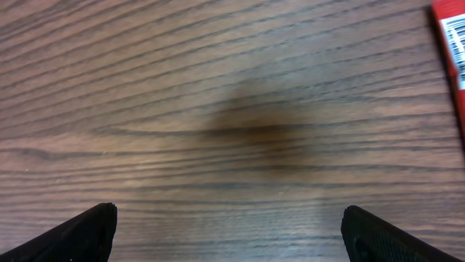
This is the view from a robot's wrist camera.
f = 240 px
The barcode near (453,24) is located 12.9 centimeters from the end effector's fingertips.
